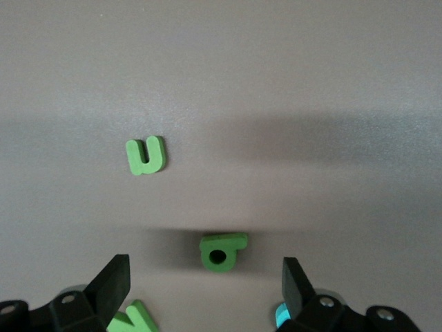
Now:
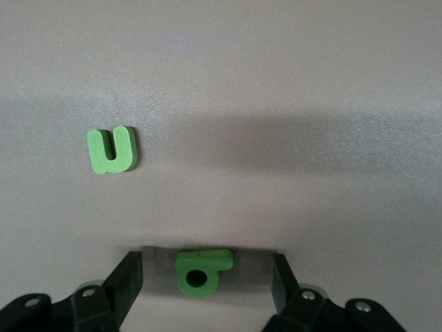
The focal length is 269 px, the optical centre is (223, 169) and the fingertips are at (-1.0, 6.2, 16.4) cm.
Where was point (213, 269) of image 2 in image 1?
[230, 249]
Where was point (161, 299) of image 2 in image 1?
[189, 274]
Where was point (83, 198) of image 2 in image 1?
[123, 195]
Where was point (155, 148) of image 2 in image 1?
[179, 152]
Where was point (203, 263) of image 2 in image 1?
[222, 244]
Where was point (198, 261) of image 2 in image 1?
[218, 243]
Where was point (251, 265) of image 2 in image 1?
[262, 245]
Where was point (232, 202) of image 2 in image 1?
[244, 193]
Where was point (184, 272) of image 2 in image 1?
[207, 252]
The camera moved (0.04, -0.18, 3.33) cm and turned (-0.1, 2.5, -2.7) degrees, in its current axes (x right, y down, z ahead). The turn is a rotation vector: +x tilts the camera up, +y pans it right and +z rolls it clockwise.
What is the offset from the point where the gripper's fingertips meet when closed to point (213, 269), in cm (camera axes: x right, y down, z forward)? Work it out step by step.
Same point in image 1: (230, 249)
Lens distortion: small
Without the rotation = (230, 249) rotated by (0.1, -2.5, 2.7) degrees = (215, 248)
Disparity in y = 248 - 269 = -21 px
Pixels from centre = 248 - 169 = 79 px
Depth = (focal length * move down - pixels from centre * move ahead) / disparity = (269 * (-0.18) - 79 * 3.33) / (-21) = (-48.42 - 263.07) / (-21) = -311.49 / (-21) = 14.8 cm
Right of the camera = (x - centre x) * depth / focal length = (213 - 223) * 14.8 / 269 = -0.6 cm
Down from the camera = (y - centre y) * depth / focal length = (269 - 169) * 14.8 / 269 = 5.5 cm
From the fingertips = (right, down, depth) - fingertips = (-0.6, 5.5, 14.8) - (-1.0, 6.2, 16.4) = (0.4, -0.7, -1.6) cm
Between the fingers? yes
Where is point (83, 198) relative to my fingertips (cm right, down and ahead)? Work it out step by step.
Same point in image 1: (123, 195)
Lens distortion: small
Without the rotation = (123, 195) rotated by (0.1, -2.5, 2.7) degrees = (108, 190)
Disparity in x = 108 - 83 = 25 px
Pixels from centre = 108 - 223 = -115 px
Depth = (focal length * move right - pixels from centre * move ahead) / disparity = (269 * 0.04 - (-115) * 3.33) / 25 = (10.76 - (-382.95)) / 25 = 393.71 / 25 = 15.7 cm
Right of the camera = (x - centre x) * depth / focal length = (83 - 223) * 15.7 / 269 = -8.2 cm
Down from the camera = (y - centre y) * depth / focal length = (198 - 169) * 15.7 / 269 = 1.7 cm
From the fingertips = (right, down, depth) - fingertips = (-8.2, 1.7, 15.7) - (-1.0, 6.2, 16.4) = (-7.2, -4.5, -0.7) cm
Between the fingers? no
